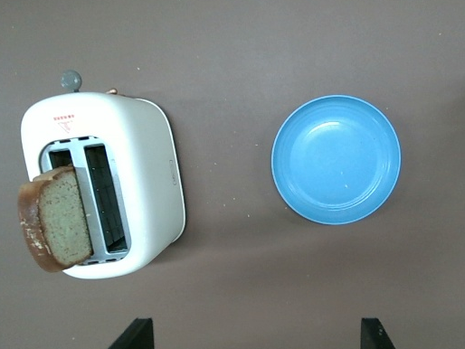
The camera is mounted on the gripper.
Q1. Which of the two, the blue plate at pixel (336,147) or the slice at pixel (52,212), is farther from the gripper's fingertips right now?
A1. The blue plate.

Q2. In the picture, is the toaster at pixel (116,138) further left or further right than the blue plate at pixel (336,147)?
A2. Left.

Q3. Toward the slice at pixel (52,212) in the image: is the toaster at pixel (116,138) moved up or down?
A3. Down.

